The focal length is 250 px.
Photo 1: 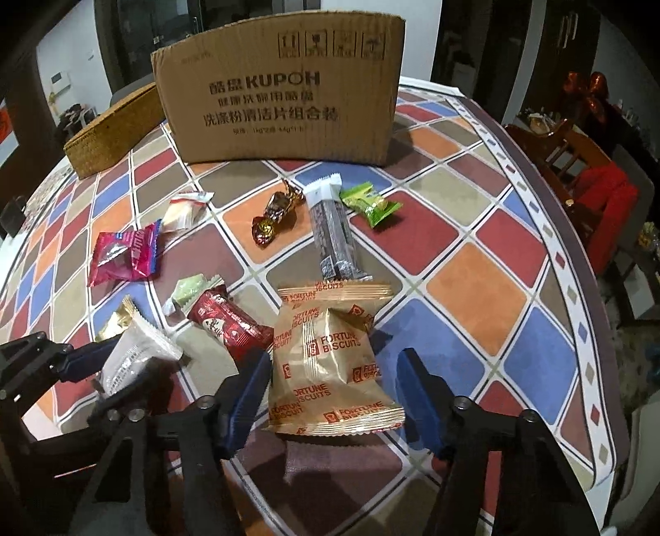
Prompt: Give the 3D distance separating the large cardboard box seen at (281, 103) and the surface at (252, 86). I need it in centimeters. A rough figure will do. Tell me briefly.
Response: They're about 3 cm apart.

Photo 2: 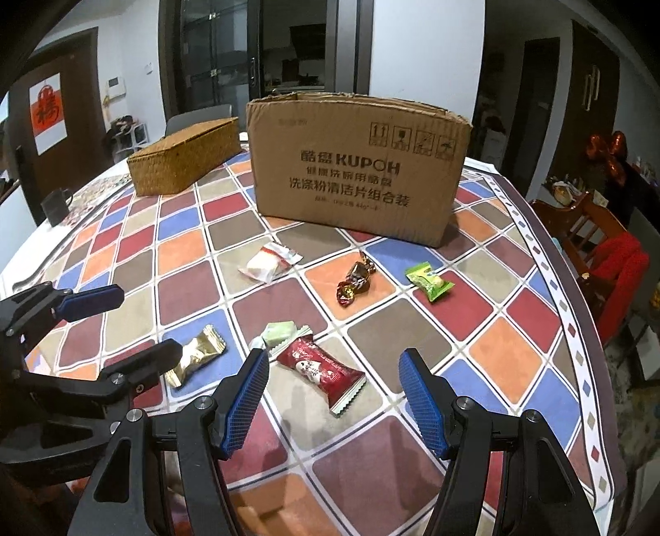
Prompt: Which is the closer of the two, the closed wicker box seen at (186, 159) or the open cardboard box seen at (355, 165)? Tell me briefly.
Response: The open cardboard box is closer to the camera.

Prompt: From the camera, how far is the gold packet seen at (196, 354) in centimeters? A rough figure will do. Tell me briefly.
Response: It's about 17 cm away.

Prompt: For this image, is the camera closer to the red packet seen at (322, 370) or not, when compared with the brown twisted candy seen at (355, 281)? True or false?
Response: True

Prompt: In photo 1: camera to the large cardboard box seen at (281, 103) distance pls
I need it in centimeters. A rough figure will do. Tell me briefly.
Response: Looks like 18 cm.

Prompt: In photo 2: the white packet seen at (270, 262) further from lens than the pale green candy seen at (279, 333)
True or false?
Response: True

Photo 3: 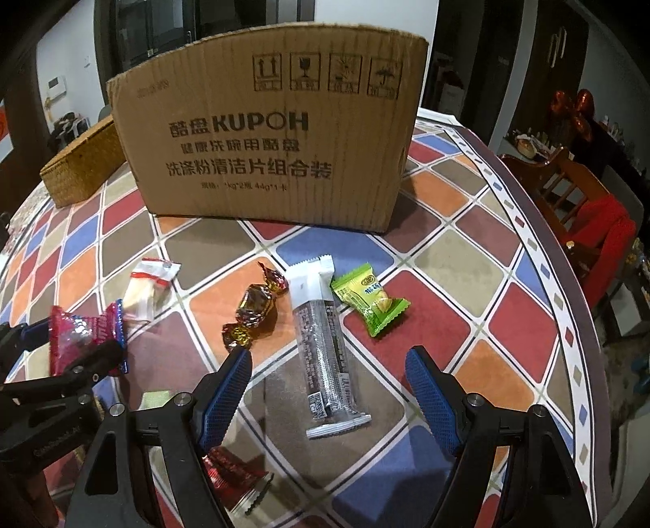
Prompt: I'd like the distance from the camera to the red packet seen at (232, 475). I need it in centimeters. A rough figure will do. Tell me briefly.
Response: The camera is 8 cm from the red packet seen at (232, 475).

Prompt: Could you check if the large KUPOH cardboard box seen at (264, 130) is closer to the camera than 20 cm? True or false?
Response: True

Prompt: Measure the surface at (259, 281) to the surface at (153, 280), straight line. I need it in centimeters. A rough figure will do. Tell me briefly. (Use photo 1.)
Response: Around 9 cm.

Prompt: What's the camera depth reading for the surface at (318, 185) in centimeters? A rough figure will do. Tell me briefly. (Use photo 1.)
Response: 19 cm, roughly.

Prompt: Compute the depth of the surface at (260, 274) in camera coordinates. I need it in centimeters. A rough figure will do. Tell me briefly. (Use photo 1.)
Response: It's 17 cm away.

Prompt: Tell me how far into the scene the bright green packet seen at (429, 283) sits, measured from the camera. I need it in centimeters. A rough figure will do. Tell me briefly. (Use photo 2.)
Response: Estimated at 23 cm.

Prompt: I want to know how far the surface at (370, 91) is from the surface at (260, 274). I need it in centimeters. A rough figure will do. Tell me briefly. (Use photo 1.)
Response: About 17 cm, straight-line.

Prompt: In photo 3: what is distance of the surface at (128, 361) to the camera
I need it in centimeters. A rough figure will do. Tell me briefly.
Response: It's roughly 12 cm from the lens.

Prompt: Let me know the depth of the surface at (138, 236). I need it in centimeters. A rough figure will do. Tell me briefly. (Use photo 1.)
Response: It's 16 cm away.

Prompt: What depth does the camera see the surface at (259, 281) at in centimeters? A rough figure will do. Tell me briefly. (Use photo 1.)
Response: I'd estimate 16 cm.

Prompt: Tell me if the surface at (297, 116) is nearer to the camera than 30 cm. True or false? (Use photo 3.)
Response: True

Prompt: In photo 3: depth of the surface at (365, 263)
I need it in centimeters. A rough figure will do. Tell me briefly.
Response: Roughly 17 cm.

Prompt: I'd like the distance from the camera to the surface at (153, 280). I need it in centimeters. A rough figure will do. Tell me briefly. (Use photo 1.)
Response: About 16 cm.

